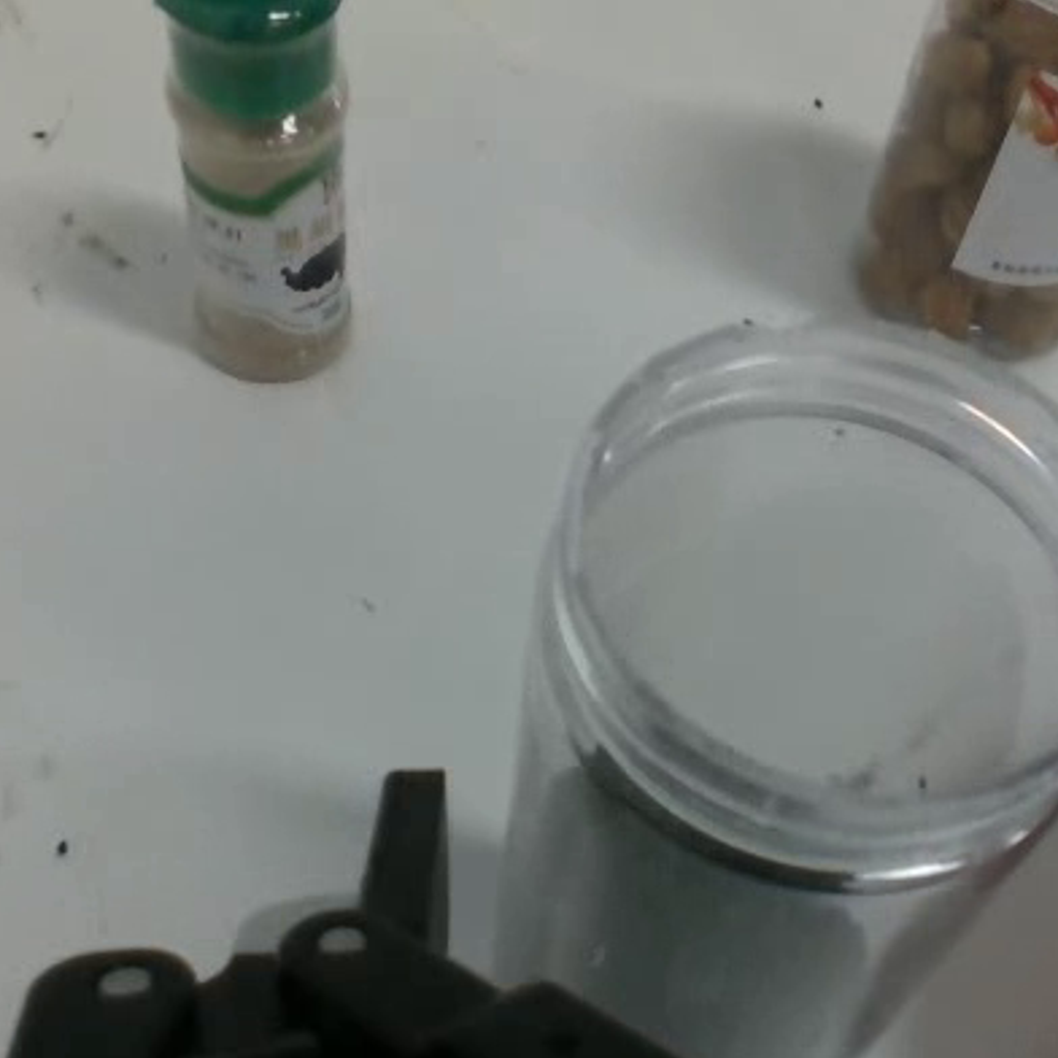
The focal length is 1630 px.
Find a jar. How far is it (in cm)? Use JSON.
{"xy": [859, 568], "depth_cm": 17.3}
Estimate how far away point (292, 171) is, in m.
0.342
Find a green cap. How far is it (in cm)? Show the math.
Location: (252, 66)
Edge pixels: (174, 55), (333, 55)
Apparent span = 333 - 174 = 159 px
Real span ≈ 3.1 cm
Depth = focal length × real span / apparent span = 1630 × 3.1 / 159 = 31.8 cm
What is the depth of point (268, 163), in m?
0.339
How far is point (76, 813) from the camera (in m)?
0.333
